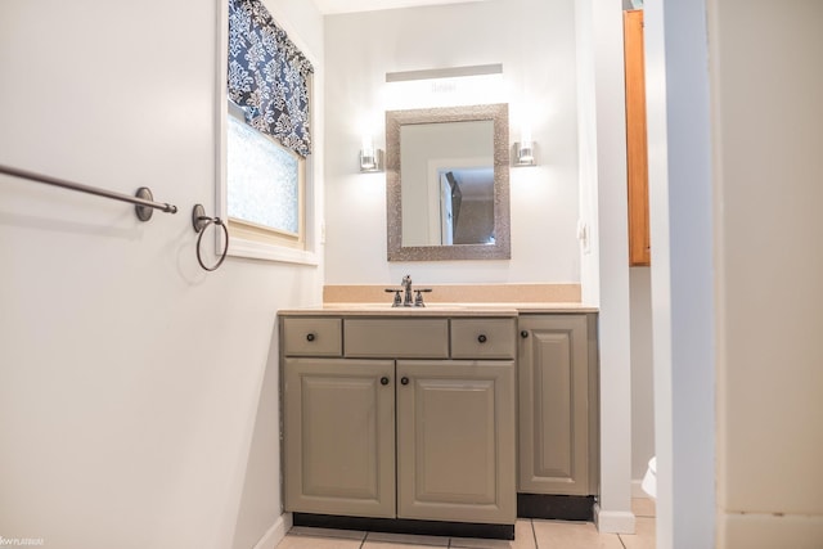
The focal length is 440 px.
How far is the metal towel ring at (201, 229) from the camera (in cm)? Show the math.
Edges: (201, 204), (210, 272)
Physical size ≈ 20.2 cm
Size in the image = √((210 − 201)² + (272 − 204)²) = 69 px
Depth = focal length × physical size / size in the image = 440 × 20.2 / 69 = 128.8 cm
